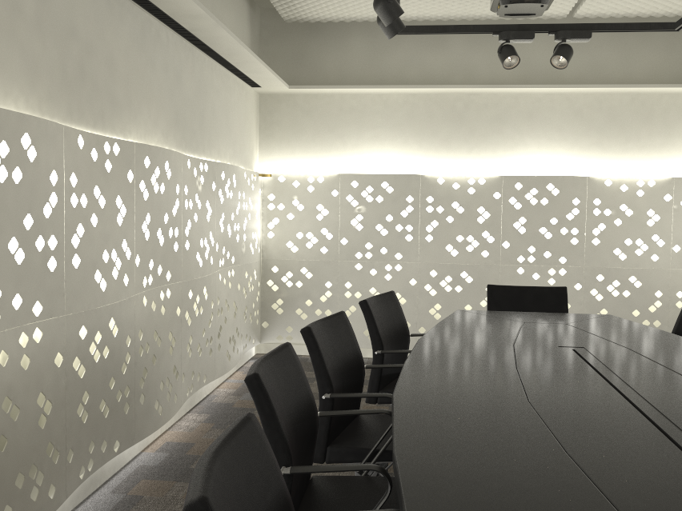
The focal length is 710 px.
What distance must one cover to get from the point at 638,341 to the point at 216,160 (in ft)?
8.88

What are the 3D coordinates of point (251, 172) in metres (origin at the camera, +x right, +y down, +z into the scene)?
(-0.65, -0.60, 5.13)

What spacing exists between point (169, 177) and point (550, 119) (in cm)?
306

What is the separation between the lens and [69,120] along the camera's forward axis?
101 inches

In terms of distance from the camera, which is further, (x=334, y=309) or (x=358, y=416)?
(x=334, y=309)

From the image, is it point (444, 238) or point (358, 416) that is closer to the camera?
point (358, 416)

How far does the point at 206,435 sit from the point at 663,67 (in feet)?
13.4

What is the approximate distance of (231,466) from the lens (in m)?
1.14

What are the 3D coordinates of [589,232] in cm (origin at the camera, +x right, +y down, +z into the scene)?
(179, -17, 511)

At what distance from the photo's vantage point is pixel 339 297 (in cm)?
535

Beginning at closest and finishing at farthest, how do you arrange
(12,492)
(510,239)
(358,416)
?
(12,492)
(358,416)
(510,239)

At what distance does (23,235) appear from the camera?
7.17 feet

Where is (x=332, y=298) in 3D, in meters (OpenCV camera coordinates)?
(-0.06, 0.33, 5.35)

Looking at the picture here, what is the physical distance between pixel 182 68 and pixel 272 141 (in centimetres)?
178

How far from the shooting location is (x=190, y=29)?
3533 millimetres

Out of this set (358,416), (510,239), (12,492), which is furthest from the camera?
(510,239)

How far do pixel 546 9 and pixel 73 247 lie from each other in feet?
9.60

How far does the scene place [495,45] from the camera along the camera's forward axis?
5.24 metres

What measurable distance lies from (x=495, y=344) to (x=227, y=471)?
165cm

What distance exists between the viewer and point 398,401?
1787 mm

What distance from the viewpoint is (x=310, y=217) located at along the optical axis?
5335 millimetres

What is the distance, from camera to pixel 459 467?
134 cm

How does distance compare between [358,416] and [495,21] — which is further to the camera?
[495,21]
